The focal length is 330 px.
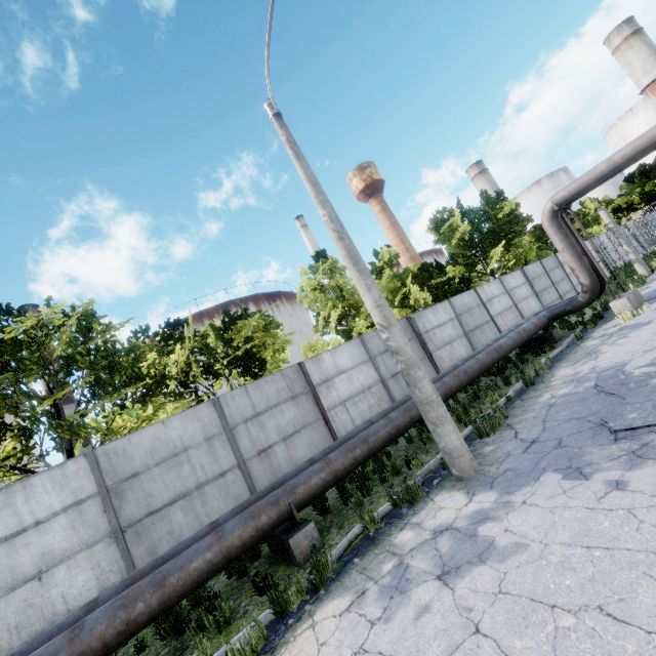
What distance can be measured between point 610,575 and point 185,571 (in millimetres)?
5425

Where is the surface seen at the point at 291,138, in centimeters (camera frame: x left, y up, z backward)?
(81, 419, -726)

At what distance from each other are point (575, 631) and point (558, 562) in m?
0.80

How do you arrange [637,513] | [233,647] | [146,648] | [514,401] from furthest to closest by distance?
[514,401]
[146,648]
[233,647]
[637,513]

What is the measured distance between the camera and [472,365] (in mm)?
10344

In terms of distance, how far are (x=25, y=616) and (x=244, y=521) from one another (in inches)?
182

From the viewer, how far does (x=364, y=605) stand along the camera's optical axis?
4156 millimetres

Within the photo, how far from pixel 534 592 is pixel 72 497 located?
845 cm

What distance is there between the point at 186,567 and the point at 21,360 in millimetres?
6847

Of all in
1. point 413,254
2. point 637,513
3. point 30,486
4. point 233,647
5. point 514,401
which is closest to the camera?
point 637,513

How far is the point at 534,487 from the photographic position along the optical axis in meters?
4.80

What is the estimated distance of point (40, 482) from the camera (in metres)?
6.86

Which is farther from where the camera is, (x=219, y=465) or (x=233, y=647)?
(x=219, y=465)

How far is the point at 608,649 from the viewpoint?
245 cm

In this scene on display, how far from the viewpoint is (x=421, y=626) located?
3432mm

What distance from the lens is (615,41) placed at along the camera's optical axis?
69625mm

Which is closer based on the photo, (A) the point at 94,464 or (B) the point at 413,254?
(A) the point at 94,464

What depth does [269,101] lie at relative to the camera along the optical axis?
7.41 m

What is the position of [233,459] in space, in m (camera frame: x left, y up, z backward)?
(2.52, -3.49, -8.70)

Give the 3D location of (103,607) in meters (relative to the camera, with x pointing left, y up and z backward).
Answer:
(3.21, -3.99, -4.68)

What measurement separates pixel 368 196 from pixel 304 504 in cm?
7561

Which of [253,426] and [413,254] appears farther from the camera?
[413,254]

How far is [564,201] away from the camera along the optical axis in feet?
42.2
